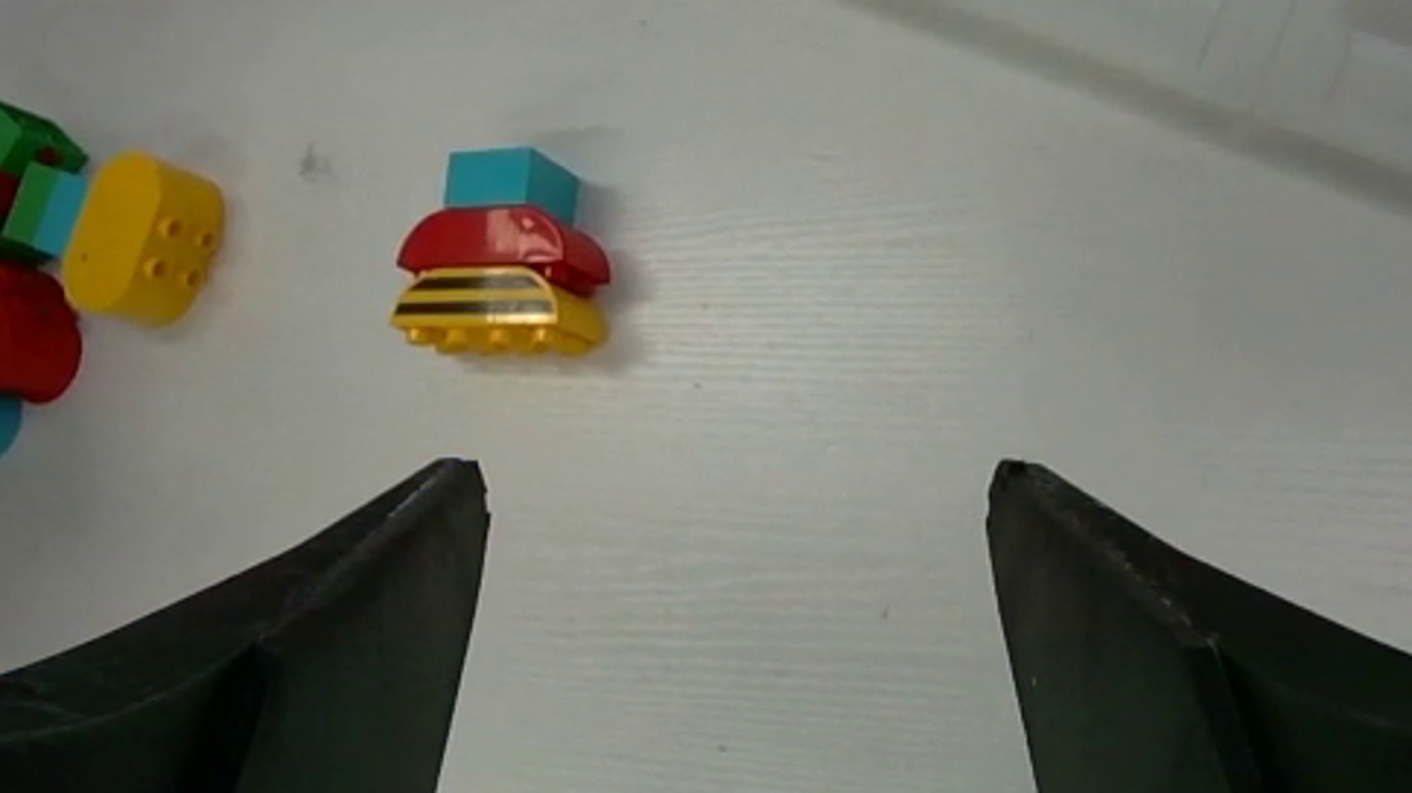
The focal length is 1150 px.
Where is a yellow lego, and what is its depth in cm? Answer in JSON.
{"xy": [147, 228], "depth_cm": 41.9}
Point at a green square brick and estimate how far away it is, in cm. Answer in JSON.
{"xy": [13, 138], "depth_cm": 45.7}
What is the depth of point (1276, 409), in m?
0.30
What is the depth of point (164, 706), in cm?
7.1
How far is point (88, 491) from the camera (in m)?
0.45
